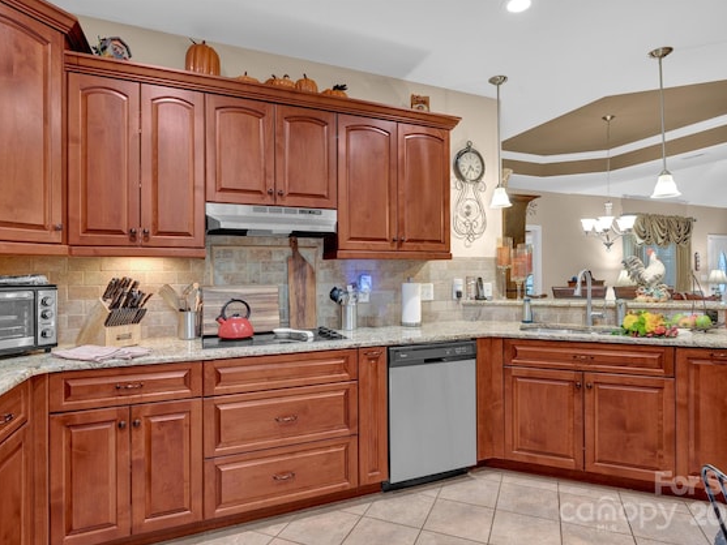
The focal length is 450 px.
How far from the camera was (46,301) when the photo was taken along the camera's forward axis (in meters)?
2.14

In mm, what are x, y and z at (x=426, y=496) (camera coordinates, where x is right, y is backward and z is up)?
(365, -2622, -1296)

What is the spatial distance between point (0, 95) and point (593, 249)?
30.2 ft

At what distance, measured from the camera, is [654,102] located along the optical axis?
4.44m

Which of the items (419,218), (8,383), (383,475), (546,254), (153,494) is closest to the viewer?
(8,383)

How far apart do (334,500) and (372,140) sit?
220 centimetres

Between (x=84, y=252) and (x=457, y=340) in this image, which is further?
(x=457, y=340)

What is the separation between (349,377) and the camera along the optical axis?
253cm

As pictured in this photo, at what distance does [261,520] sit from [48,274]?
5.71ft

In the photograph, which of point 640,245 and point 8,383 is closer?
point 8,383

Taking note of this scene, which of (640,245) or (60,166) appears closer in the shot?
(60,166)

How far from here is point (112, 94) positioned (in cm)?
232

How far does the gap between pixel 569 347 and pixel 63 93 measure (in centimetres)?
305

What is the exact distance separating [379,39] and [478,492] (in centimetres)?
286

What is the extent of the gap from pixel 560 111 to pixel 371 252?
2652mm

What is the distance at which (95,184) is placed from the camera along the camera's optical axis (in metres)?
2.29

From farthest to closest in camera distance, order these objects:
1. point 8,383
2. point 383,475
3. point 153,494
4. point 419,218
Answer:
point 419,218 → point 383,475 → point 153,494 → point 8,383

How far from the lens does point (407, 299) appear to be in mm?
3191

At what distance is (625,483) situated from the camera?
8.73 ft

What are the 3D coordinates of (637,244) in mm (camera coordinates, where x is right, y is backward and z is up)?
(5642, -9194, 579)

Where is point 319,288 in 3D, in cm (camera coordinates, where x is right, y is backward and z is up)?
(-30, -311, -11)

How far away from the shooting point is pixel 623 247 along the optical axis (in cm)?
923

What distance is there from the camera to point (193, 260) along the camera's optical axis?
277cm
